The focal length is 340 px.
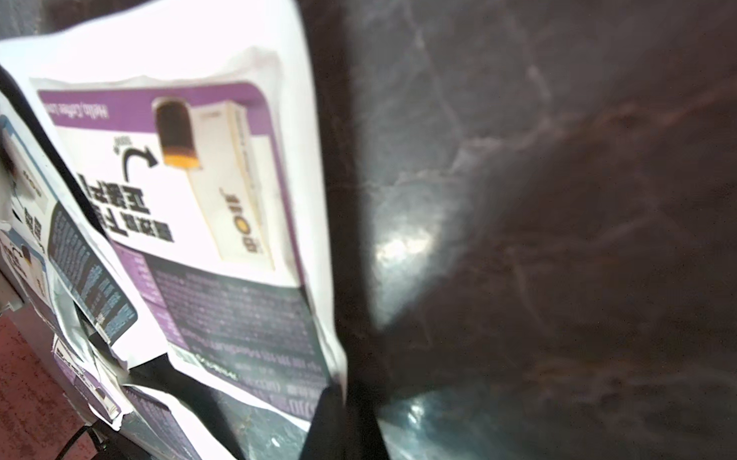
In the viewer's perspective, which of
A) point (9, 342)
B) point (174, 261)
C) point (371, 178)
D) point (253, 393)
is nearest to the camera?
point (371, 178)

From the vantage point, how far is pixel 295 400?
0.347 feet

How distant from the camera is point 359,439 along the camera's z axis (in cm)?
7.5

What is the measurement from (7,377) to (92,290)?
697mm

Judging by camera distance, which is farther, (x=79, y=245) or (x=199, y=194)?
(x=79, y=245)

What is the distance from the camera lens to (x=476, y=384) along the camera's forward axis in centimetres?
7.4

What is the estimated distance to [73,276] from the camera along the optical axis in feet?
0.471

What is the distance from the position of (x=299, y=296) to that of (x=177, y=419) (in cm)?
13.7

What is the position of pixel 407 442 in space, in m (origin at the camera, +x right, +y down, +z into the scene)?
(0.010, 0.054, 0.097)

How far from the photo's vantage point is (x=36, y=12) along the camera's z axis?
86 millimetres

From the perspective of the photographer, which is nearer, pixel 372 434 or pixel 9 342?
pixel 372 434

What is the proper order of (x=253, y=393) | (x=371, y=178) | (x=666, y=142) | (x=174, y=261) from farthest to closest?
(x=253, y=393), (x=174, y=261), (x=371, y=178), (x=666, y=142)

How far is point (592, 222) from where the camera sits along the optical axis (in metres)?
0.049

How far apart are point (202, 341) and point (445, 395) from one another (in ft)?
0.261

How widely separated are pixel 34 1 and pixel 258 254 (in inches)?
3.81

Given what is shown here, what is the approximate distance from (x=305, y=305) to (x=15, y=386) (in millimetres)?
822

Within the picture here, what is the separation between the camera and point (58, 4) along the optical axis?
8.0cm

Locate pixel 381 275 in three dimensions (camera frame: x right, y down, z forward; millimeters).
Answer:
(2, 9, 72)

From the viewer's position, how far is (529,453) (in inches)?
3.00

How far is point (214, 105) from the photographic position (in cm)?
5.8

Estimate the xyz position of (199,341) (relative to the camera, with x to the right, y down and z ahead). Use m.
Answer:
(-0.058, 0.035, 0.112)

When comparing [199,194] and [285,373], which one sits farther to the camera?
[285,373]

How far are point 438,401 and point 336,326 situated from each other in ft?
0.095
